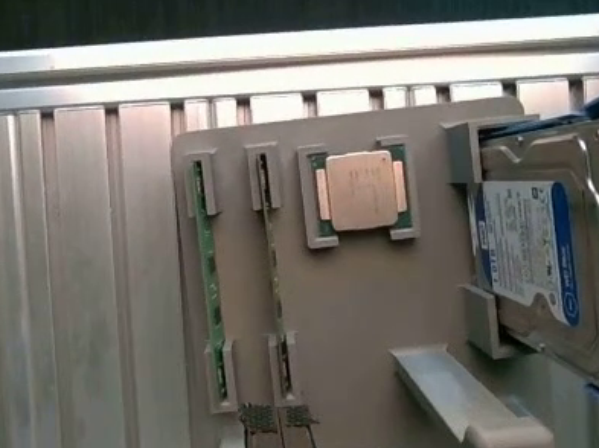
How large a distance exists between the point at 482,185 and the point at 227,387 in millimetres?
178

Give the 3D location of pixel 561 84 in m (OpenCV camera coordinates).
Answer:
(0.156, -0.084, 0.368)

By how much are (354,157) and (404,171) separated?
0.030 metres

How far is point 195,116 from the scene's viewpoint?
355 mm

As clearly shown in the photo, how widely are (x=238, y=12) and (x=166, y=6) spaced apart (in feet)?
0.474

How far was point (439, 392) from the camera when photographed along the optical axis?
0.297m

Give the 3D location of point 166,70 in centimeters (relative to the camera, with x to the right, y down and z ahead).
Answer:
(-8.0, -9.3, 35.4)

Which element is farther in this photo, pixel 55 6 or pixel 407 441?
pixel 55 6

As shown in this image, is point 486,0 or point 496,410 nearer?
point 496,410

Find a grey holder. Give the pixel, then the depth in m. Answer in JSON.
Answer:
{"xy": [372, 336], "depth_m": 0.361}

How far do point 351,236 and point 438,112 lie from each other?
0.294ft

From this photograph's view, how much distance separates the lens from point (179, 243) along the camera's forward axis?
0.359 metres

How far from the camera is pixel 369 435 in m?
0.363

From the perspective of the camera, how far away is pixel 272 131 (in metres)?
0.352

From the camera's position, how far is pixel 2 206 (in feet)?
1.150

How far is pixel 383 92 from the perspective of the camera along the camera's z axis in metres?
0.361

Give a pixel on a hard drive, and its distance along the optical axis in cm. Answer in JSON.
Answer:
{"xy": [531, 258], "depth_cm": 28.1}

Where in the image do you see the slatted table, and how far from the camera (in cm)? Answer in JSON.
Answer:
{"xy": [37, 322], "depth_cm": 35.6}

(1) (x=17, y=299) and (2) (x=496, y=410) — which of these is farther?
(1) (x=17, y=299)

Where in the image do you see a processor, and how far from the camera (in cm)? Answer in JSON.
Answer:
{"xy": [363, 192], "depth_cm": 34.2}

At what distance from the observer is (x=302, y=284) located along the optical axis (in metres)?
0.356
